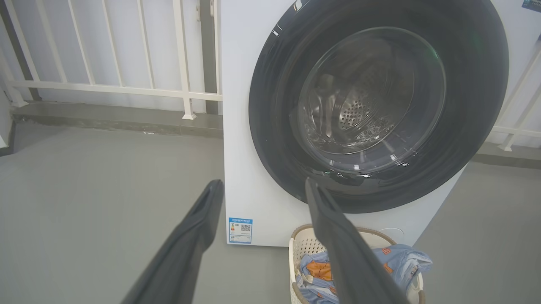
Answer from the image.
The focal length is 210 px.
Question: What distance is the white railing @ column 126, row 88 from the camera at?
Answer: 112.7 cm

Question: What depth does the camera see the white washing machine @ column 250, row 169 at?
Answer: 48.1 cm

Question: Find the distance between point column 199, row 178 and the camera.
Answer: 89.3 cm

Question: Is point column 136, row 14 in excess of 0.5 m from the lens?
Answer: yes

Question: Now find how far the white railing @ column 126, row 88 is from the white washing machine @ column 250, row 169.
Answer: 103.7 cm

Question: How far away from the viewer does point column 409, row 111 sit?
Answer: 44.4 cm

